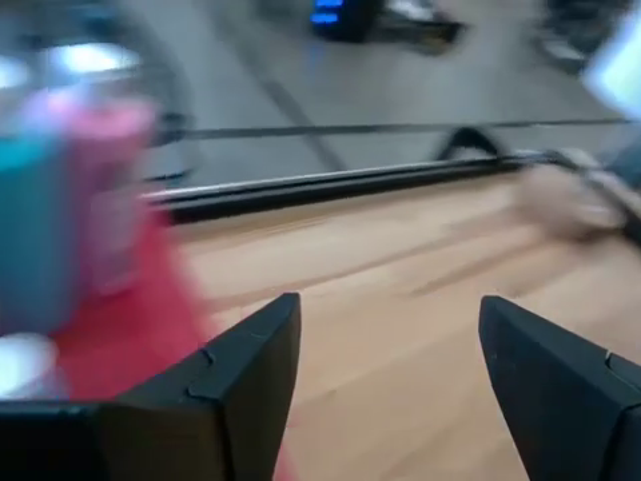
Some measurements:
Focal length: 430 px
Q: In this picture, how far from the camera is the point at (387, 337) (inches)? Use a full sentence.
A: Along the camera's viewing axis, the point at (387, 337) is 14.1 in out.
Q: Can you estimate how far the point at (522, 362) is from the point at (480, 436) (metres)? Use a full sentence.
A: The vector from the point at (480, 436) to the point at (522, 362) has a length of 0.281 m.
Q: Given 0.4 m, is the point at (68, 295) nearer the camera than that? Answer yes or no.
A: Yes.
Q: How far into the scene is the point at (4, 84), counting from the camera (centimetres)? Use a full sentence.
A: Along the camera's viewing axis, the point at (4, 84) is 18.4 cm out.
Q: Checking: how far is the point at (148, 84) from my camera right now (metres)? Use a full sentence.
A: The distance between the lens and the point at (148, 84) is 1.399 m.
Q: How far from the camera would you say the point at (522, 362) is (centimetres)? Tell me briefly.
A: The depth of the point at (522, 362) is 7.9 cm.
